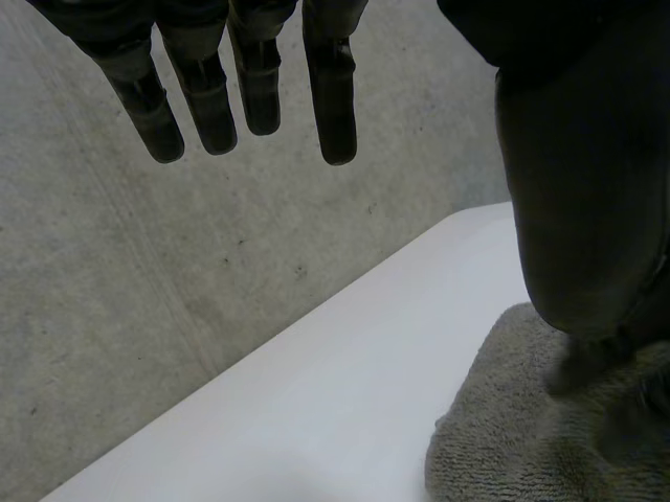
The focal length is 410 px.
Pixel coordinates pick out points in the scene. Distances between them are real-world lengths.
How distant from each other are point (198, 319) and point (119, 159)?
259 mm

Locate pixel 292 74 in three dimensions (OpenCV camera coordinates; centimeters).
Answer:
(-8.0, -33.0, 74.9)

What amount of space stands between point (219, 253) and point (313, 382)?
10.89 inches

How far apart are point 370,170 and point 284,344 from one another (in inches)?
15.79

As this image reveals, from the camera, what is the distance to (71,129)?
548mm

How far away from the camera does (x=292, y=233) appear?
0.732 meters

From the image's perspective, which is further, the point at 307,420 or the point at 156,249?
the point at 156,249

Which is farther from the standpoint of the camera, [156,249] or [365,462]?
[156,249]

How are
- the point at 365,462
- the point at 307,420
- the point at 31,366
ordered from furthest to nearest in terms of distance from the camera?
the point at 31,366, the point at 307,420, the point at 365,462

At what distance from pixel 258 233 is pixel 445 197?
1.602ft

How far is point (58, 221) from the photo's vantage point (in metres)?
0.534

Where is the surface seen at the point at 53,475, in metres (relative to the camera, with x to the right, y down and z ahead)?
(-0.357, 0.280, 0.515)

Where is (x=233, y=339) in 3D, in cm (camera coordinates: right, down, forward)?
(-16.4, 13.7, 66.0)

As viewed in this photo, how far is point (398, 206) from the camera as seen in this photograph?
882 millimetres

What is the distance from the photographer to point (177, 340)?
0.611 m

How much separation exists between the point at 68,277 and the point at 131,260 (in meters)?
0.079

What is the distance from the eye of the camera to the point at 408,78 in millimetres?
922

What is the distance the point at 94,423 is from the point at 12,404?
97 millimetres

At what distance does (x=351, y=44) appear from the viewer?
32.72 inches

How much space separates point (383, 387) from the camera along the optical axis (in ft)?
1.359

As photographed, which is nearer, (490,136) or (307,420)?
(307,420)

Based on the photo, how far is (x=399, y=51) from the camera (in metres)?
0.909

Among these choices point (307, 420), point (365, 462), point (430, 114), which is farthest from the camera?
point (430, 114)
